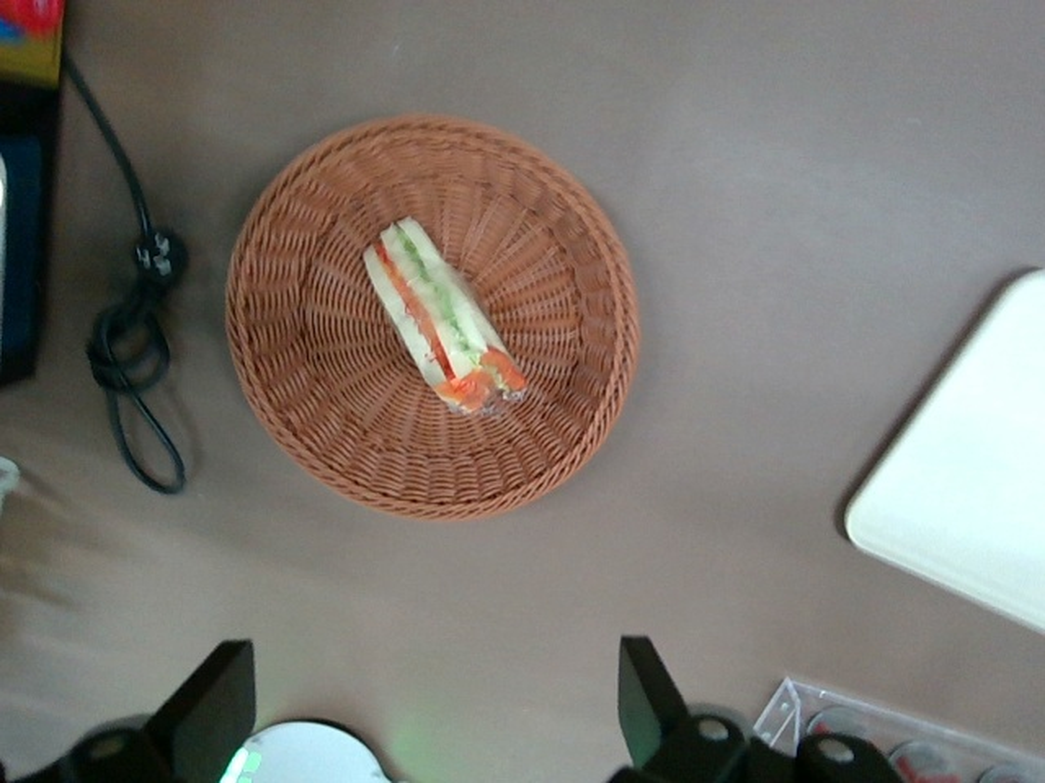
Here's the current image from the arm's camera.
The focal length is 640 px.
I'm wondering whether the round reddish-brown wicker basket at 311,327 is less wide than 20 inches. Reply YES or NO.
YES
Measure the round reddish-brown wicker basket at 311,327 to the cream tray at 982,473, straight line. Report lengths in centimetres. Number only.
57.0
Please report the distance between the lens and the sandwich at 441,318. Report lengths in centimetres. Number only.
43.2
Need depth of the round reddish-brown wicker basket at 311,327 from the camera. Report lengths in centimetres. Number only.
49.1
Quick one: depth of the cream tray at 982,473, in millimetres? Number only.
536
